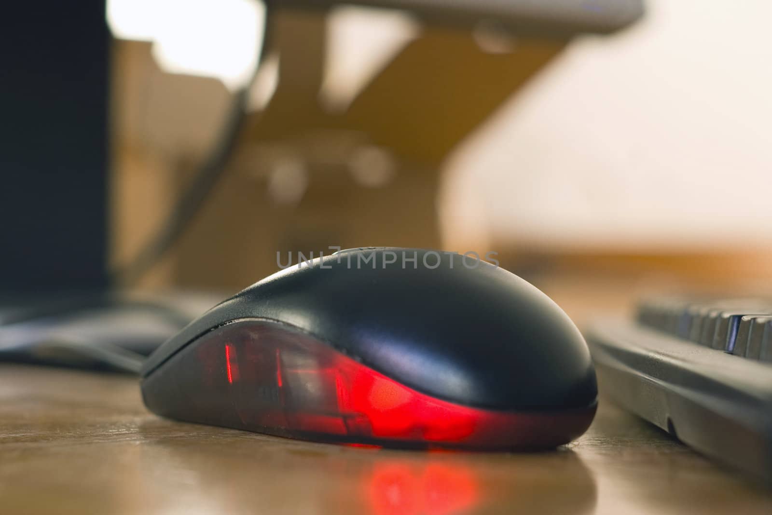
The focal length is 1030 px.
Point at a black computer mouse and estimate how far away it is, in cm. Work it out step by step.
Location: (383, 356)
Edges: (151, 356), (590, 359)
Size in pixels = √((590 - 151)² + (359 - 356)²) = 439 px
Real size ≈ 11.2 cm
Distance from the camera = focal length × real size / size in pixels = 1030 × 11.2 / 439 = 26.3 cm
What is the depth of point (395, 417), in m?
0.255
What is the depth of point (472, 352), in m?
0.251
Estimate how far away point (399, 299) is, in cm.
26.3
